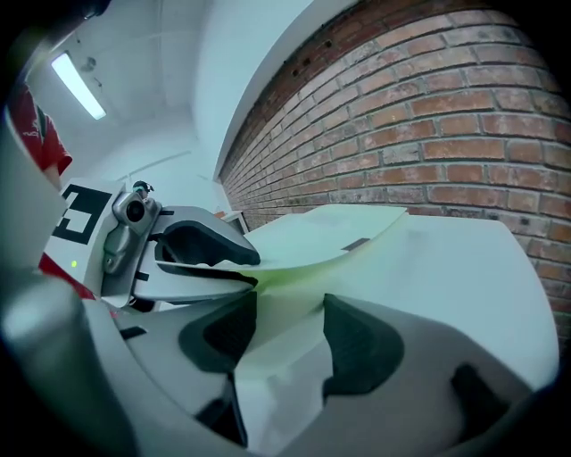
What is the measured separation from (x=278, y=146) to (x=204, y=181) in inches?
89.90

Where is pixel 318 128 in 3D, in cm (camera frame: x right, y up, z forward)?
(13.0, 42.4, 47.3)

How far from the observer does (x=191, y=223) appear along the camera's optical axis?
12.3 centimetres

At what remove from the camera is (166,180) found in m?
2.016

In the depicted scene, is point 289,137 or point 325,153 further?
point 289,137

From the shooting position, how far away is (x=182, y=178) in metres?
2.143

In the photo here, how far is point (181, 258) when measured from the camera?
0.138 metres

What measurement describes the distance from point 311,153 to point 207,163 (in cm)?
234.2

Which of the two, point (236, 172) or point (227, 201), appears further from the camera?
point (227, 201)

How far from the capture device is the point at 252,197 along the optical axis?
138.8 centimetres

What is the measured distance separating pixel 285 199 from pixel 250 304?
86.5 cm

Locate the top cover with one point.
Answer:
(329,236)

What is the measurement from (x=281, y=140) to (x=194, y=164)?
2.478 meters

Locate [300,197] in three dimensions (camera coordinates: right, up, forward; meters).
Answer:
(0.075, 0.191, 0.771)

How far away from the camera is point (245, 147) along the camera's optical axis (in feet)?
3.413

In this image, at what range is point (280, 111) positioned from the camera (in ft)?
1.882

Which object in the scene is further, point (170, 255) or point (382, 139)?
point (382, 139)

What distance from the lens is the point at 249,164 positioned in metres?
1.118
